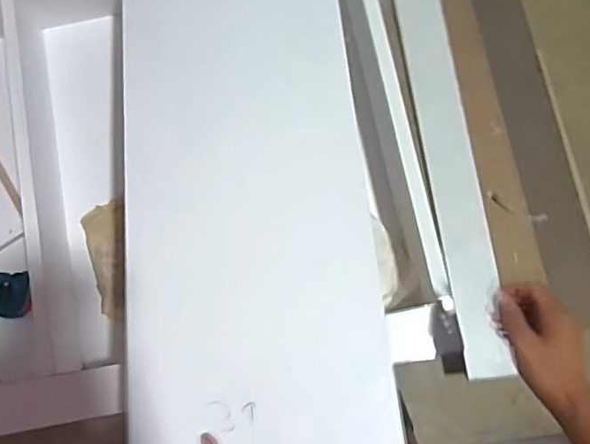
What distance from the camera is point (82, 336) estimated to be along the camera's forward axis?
836mm

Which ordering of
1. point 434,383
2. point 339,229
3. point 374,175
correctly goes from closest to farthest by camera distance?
point 339,229 → point 374,175 → point 434,383

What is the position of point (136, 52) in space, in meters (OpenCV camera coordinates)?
(-0.216, -0.228, 0.768)

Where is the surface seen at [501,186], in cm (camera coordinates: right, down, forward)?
(44.8, -7.7, 131.9)

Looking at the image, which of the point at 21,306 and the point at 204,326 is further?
the point at 21,306

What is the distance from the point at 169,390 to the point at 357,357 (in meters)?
0.214

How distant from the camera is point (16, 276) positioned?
0.821 meters

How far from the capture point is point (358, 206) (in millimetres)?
719

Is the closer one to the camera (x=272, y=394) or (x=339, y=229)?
(x=272, y=394)

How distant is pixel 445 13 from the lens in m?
1.390

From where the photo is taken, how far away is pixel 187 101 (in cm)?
75.9

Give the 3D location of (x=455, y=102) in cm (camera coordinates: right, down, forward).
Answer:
(36.2, -27.4, 137.0)

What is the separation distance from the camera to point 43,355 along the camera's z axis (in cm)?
75.8

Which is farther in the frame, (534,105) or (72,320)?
(534,105)

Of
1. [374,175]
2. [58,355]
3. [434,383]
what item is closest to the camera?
[58,355]

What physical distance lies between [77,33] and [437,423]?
1088mm

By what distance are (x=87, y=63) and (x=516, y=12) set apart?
1.041 m

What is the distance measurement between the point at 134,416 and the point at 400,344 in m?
0.308

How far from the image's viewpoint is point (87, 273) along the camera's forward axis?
2.829 feet

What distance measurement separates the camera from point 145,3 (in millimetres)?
788

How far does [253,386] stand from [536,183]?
1007mm

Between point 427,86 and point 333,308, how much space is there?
882 millimetres

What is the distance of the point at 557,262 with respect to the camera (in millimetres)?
1371
